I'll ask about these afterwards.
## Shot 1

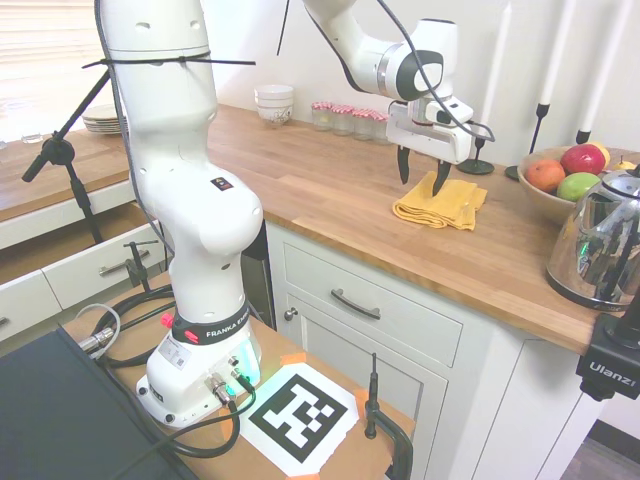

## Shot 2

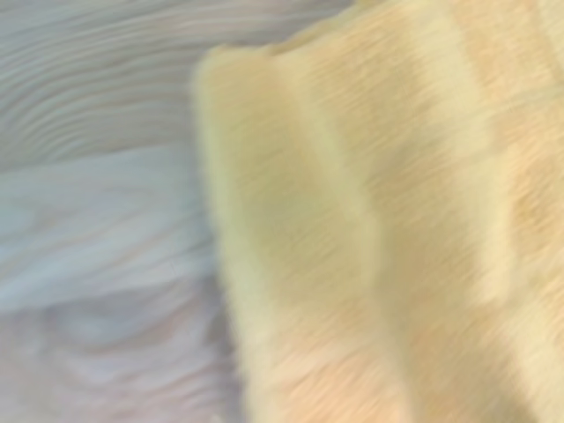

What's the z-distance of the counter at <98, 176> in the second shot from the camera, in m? 0.211 m
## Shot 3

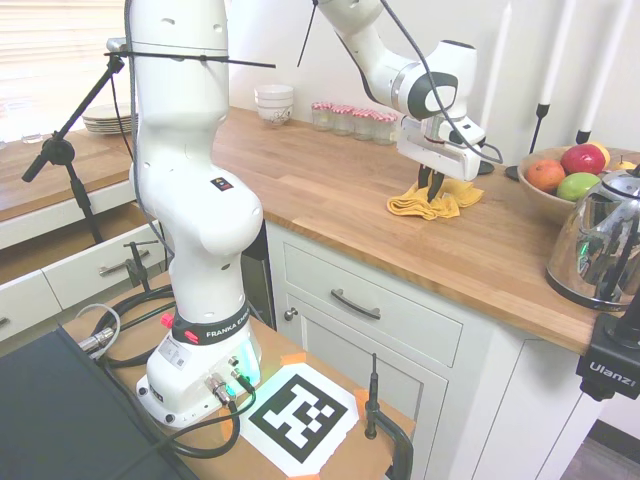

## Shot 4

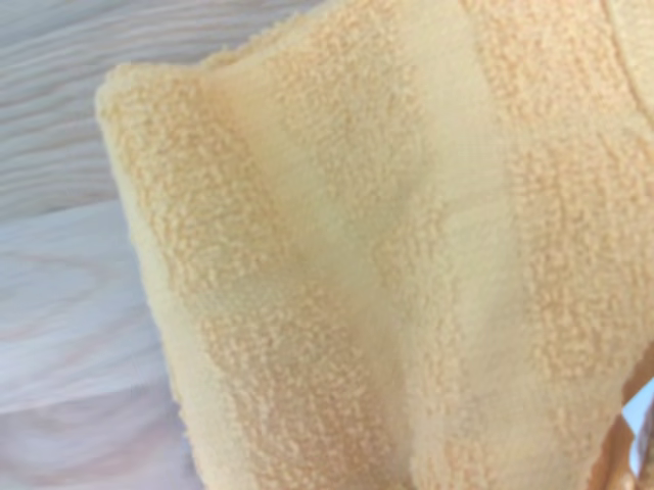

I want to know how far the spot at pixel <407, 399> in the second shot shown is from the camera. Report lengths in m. 0.194 m
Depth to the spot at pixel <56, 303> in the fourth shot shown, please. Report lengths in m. 0.175 m
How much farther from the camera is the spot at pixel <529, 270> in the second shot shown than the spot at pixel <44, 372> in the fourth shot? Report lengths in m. 0.031 m
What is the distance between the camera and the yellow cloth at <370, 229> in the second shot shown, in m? 0.201 m
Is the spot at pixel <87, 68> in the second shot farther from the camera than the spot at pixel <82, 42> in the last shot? yes
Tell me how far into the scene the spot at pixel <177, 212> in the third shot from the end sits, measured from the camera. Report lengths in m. 0.208 m
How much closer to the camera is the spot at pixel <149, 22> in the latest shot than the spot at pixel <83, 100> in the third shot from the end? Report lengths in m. 0.038 m
